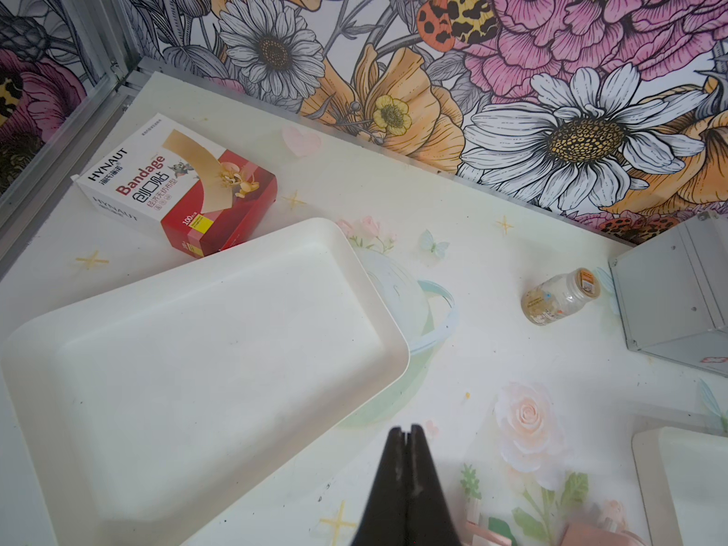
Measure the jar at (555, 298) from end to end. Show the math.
Physical size ~ 10.2 cm
Edge pixels: (525, 314), (596, 278)
Apparent size = sqrt((596 - 525)**2 + (314 - 278)**2) = 80 px
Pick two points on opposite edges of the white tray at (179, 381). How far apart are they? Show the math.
Physical size ~ 19.1 cm
Edge pixels: (170, 270), (249, 489)
Apparent size = sqrt((249 - 170)**2 + (489 - 270)**2) = 233 px
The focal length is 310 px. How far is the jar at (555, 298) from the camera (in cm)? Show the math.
Depth = focal length * physical size / apparent size = 310 * 10.2 / 80 = 39.5 cm
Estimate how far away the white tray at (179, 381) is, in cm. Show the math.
Depth = focal length * physical size / apparent size = 310 * 19.1 / 233 = 25.4 cm
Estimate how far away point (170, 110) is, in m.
0.389
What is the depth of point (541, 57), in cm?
38.3
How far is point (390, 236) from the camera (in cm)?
42.9
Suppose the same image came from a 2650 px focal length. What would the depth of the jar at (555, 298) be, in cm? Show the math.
Depth = focal length * physical size / apparent size = 2650 * 10.2 / 80 = 337.9 cm
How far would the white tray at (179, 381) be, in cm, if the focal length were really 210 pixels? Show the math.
Depth = focal length * physical size / apparent size = 210 * 19.1 / 233 = 17.2 cm
